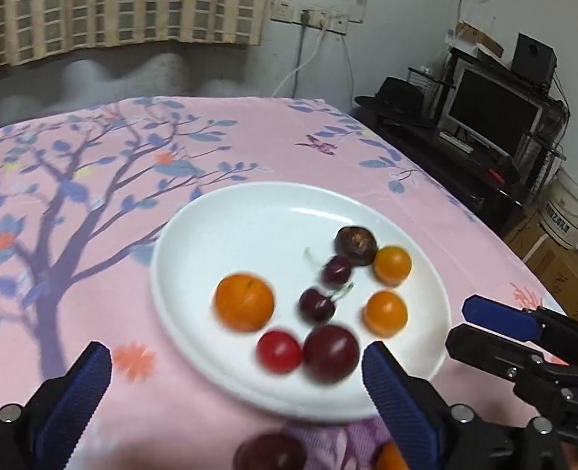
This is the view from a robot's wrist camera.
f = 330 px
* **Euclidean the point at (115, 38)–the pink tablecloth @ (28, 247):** 29.3 inches
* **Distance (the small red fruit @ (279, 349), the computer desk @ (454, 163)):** 40.7 inches
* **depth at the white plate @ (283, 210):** 13.7 inches
